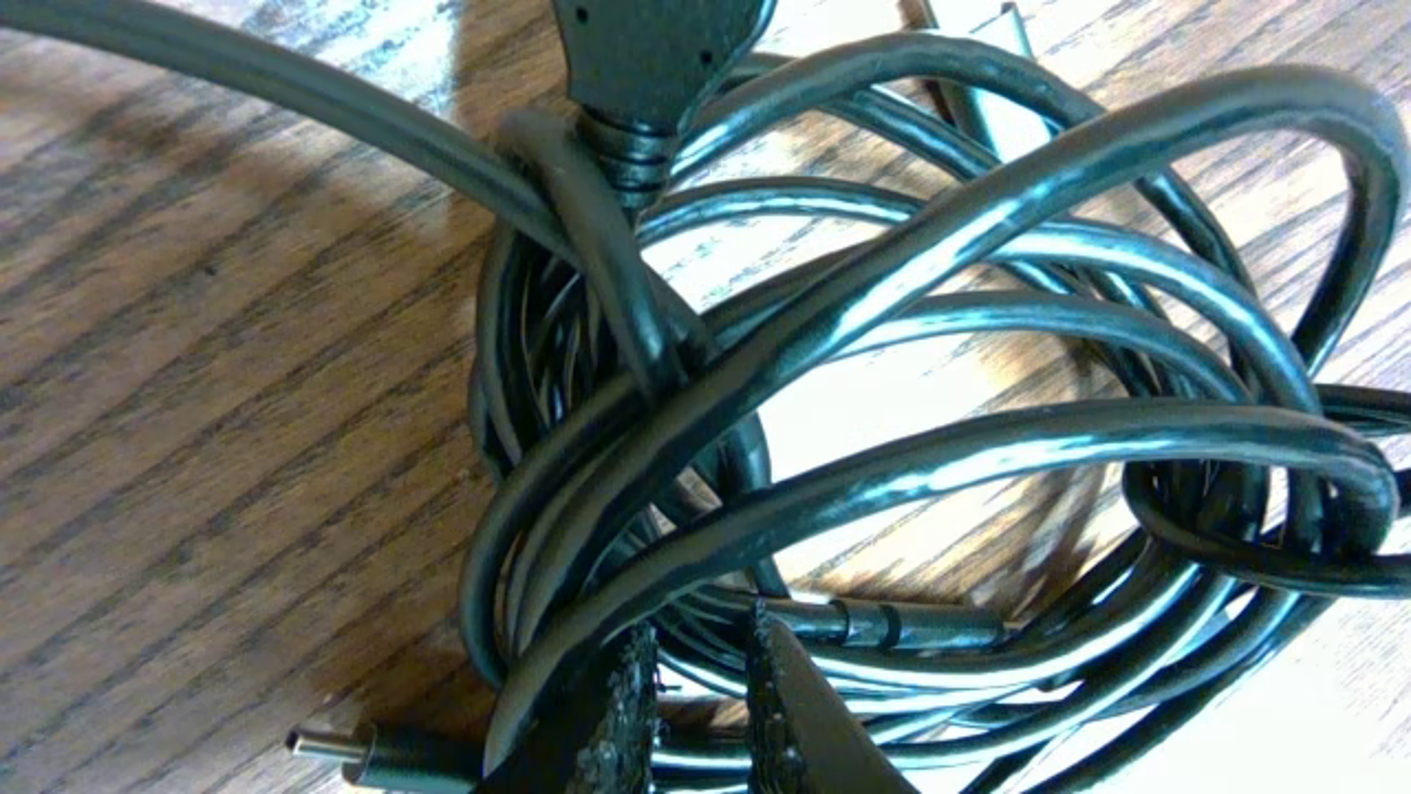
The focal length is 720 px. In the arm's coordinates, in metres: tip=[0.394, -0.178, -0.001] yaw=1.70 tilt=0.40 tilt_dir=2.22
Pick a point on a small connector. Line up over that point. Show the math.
Small connector: at (400, 759)
Spot straight below the gripper: (700, 652)
Gap right in the picture ≈ -0.039 m
Gap up in the picture ≈ -0.010 m
Picture right, in the arm's axes = (cos(yaw), sin(yaw)) = (cos(1.70), sin(1.70)) = (-0.129, 0.992)
Picture up, in the arm's axes = (-sin(yaw), cos(yaw)) = (-0.992, -0.129)
Move = gap right · picture right + gap up · picture up = -0.039 · (-0.129, 0.992) + (-0.010) · (-0.992, -0.129) = (0.015, -0.037) m
Goal = tip + move = (0.394, -0.178) + (0.015, -0.037) = (0.409, -0.215) m
Length of the move = √(0.015² + (-0.037)²) = 0.040 m
Lined up before moving (within 0.02 m)? 0.040 ≥ 0.02, so no
